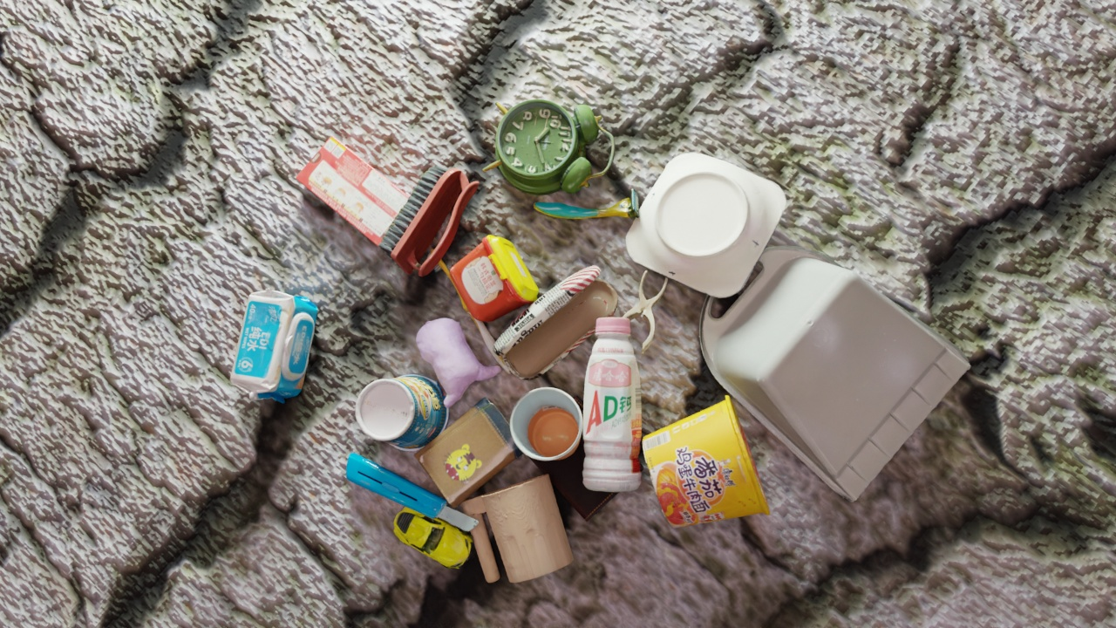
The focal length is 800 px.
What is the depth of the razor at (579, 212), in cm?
100.6
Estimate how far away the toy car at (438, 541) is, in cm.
96.3
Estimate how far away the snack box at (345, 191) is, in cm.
104.7
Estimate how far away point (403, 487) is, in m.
0.961
